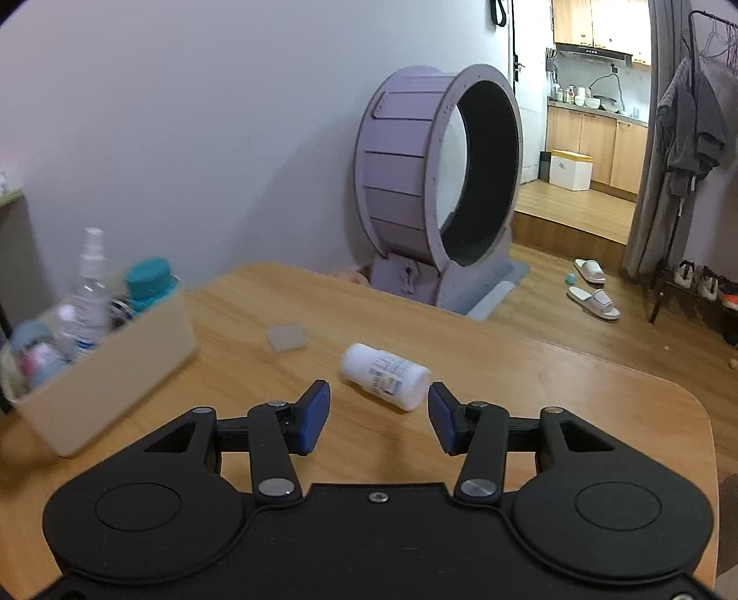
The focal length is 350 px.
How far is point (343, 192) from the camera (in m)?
1.195
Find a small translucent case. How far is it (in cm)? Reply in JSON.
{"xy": [287, 337], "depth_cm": 30.5}
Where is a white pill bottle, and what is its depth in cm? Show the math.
Position in the image: (385, 376)
Endpoints: (374, 395), (395, 354)
Size in pixels = √((395 − 374)² + (395 − 354)²) = 46 px
Actual size ≈ 3.3 cm
Distance = focal length × actual size / size in pixels = 350 × 3.3 / 46 = 25.1 cm
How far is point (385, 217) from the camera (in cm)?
108.6
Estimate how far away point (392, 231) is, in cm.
112.0
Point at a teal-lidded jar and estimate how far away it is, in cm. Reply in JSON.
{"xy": [149, 279], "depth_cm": 23.4}
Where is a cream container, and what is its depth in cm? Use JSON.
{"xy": [116, 374], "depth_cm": 20.8}
